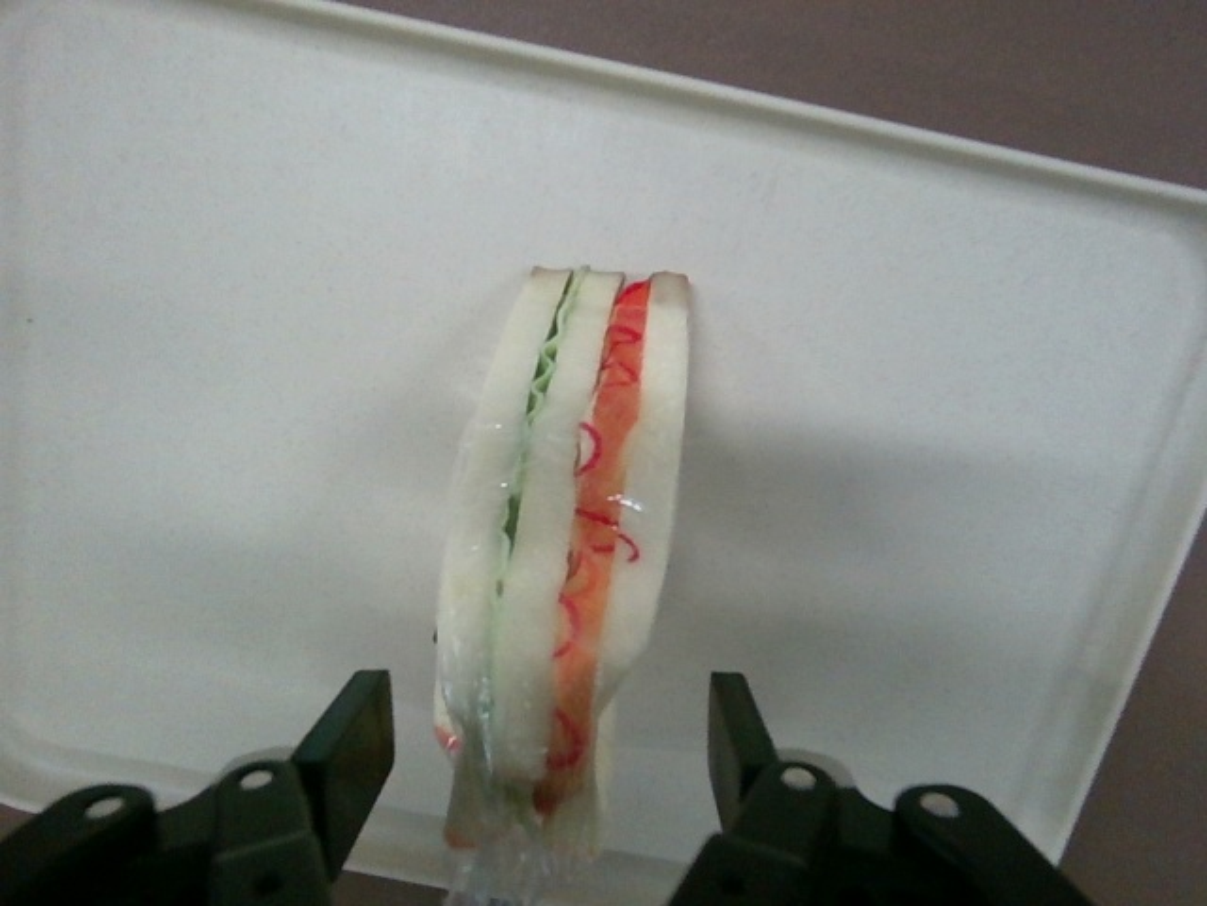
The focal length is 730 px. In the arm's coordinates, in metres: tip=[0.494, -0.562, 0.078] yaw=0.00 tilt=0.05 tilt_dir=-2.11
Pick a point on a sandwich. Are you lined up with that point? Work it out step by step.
Sandwich: pixel (566, 548)
Where the gripper would land: (554, 697)
Offset right in the picture ≈ 0.004 m
Offset up in the picture ≈ 0.038 m
Picture right, in the arm's axes = (cos(yaw), sin(yaw)) = (cos(0.00), sin(0.00)) = (1.000, 0.000)
Picture up, in the arm's axes = (-sin(yaw), cos(yaw)) = (0.000, 1.000)
Move = offset right * picture right + offset up * picture up = 0.004 * (1.000, 0.000) + 0.038 * (0.000, 1.000) = (0.004, 0.038) m
New position = tip + move = (0.494, -0.562) + (0.004, 0.038) = (0.498, -0.524) m
Distance to move = sqrt(0.004^2 + 0.038^2) = 0.038 m
Lined up (within 0.02 m)? 0.038 >= 0.02, so no
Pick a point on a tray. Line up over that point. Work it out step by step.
Tray: pixel (227, 376)
Where the gripper would land: (554, 697)
Offset right in the picture ≈ -0.105 m
Offset up in the picture ≈ 0.066 m
Picture right, in the arm's axes = (cos(yaw), sin(yaw)) = (cos(0.00), sin(0.00)) = (1.000, 0.000)
Picture up, in the arm's axes = (-sin(yaw), cos(yaw)) = (0.000, 1.000)
Move = offset right * picture right + offset up * picture up = -0.105 * (1.000, 0.000) + 0.066 * (0.000, 1.000) = (-0.105, 0.066) m
New position = tip + move = (0.494, -0.562) + (-0.105, 0.066) = (0.389, -0.496) m
Distance to move = sqrt((-0.105)^2 + 0.066^2) = 0.124 m
Already lined up (within 0.02 m)? 0.124 >= 0.02, so no
